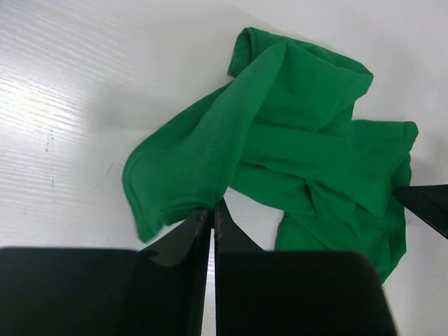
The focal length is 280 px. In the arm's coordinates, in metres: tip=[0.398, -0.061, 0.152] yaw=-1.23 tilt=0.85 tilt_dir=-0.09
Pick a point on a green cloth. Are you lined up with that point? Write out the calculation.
Green cloth: at (274, 136)
Where the gripper would land, going straight down: (204, 196)
Error right in the image ≈ 0.113 m
Error up in the image ≈ 0.035 m
Image right, in the arm's axes = (cos(yaw), sin(yaw)) = (cos(-1.23), sin(-1.23)) = (0.334, -0.942)
Image up, in the arm's axes = (-sin(yaw), cos(yaw)) = (0.942, 0.334)
Move = error right * image right + error up * image up = 0.113 * (0.334, -0.942) + 0.035 * (0.942, 0.334) = (0.071, -0.095) m
New position = tip + move = (0.398, -0.061) + (0.071, -0.095) = (0.469, -0.156) m
Length of the move = sqrt(0.071^2 + (-0.095)^2) = 0.119 m
Lined up (within 0.02 m)? 0.119 >= 0.02, so no
